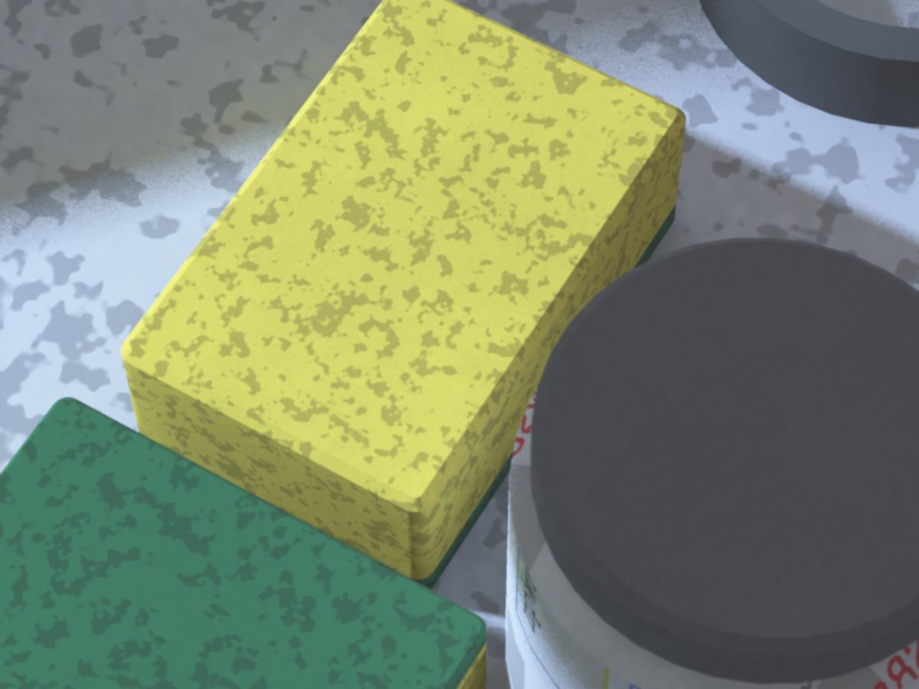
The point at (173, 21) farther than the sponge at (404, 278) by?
8.1 centimeters
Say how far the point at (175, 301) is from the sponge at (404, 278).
4.5 centimeters
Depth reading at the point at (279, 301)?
53.0 centimeters
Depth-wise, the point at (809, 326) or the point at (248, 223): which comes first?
the point at (809, 326)
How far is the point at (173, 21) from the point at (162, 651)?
17.5 centimeters
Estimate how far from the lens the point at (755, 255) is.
44.8 centimeters
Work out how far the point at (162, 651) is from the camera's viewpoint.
49.5 centimeters
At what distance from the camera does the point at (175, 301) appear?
53.0 centimeters
